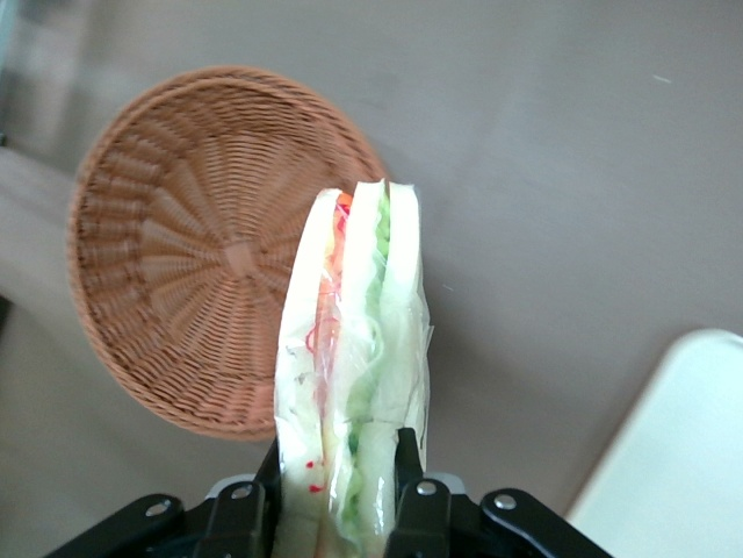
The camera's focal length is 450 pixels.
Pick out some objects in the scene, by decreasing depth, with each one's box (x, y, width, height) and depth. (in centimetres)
- brown wicker basket: [68, 66, 317, 373]; 40.7 cm
- white plastic tray: [569, 330, 174, 228]; 35.1 cm

